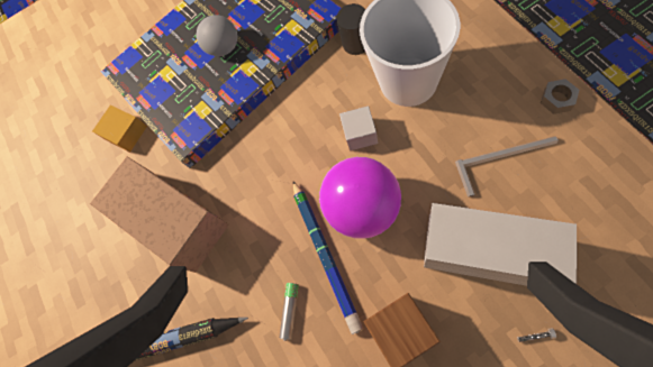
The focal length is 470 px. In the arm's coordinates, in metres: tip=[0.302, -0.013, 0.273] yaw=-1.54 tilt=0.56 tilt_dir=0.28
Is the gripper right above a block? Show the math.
Block: pixel (401, 332)
Where the gripper would land: (384, 308)
Error right in the image: about 0.011 m
Error up in the image: about -0.016 m
Image right, in the arm's axes = (cos(yaw), sin(yaw)) = (cos(-1.54), sin(-1.54)) = (0.031, -1.000)
Image up, in the arm's axes = (-sin(yaw), cos(yaw)) = (1.000, 0.031)
Move = error right * image right + error up * image up = 0.011 * (0.031, -1.000) + (-0.016) * (1.000, 0.031) = (-0.016, -0.011) m
New position = tip + move = (0.302, -0.013) + (-0.016, -0.011) = (0.286, -0.024) m
Length of the move = sqrt((-0.016)^2 + (-0.011)^2) = 0.019 m
Lined up (within 0.02 m)? 0.019 < 0.02, so yes
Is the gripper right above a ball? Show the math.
Ball: pixel (360, 198)
Where the gripper would land: (384, 308)
Error right in the image: about -0.013 m
Error up in the image: about 0.077 m
Image right, in the arm's axes = (cos(yaw), sin(yaw)) = (cos(-1.54), sin(-1.54)) = (0.031, -1.000)
Image up, in the arm's axes = (-sin(yaw), cos(yaw)) = (1.000, 0.031)
Move = error right * image right + error up * image up = -0.013 * (0.031, -1.000) + 0.077 * (1.000, 0.031) = (0.077, 0.015) m
New position = tip + move = (0.302, -0.013) + (0.077, 0.015) = (0.379, 0.002) m
Length of the move = sqrt(0.077^2 + 0.015^2) = 0.078 m
Lined up (within 0.02 m)? 0.078 >= 0.02, so no
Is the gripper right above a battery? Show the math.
Battery: pixel (289, 311)
Where the gripper would land: (384, 308)
Error right in the image: about -0.079 m
Error up in the image: about 0.000 m
Image right, in the arm's axes = (cos(yaw), sin(yaw)) = (cos(-1.54), sin(-1.54)) = (0.031, -1.000)
Image up, in the arm's axes = (-sin(yaw), cos(yaw)) = (1.000, 0.031)
Move = error right * image right + error up * image up = -0.079 * (0.031, -1.000) + 0.000 * (1.000, 0.031) = (-0.002, 0.079) m
New position = tip + move = (0.302, -0.013) + (-0.002, 0.079) = (0.300, 0.066) m
Length of the move = sqrt((-0.002)^2 + 0.079^2) = 0.079 m
Lined up (within 0.02 m)? 0.079 >= 0.02, so no
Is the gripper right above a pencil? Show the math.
Pencil: pixel (327, 262)
Where the gripper would land: (384, 308)
Error right in the image: about -0.047 m
Error up in the image: about 0.039 m
Image right, in the arm's axes = (cos(yaw), sin(yaw)) = (cos(-1.54), sin(-1.54)) = (0.031, -1.000)
Image up, in the arm's axes = (-sin(yaw), cos(yaw)) = (1.000, 0.031)
Move = error right * image right + error up * image up = -0.047 * (0.031, -1.000) + 0.039 * (1.000, 0.031) = (0.038, 0.048) m
New position = tip + move = (0.302, -0.013) + (0.038, 0.048) = (0.340, 0.035) m
Length of the move = sqrt(0.038^2 + 0.048^2) = 0.061 m
Lined up (within 0.02 m)? 0.061 >= 0.02, so no
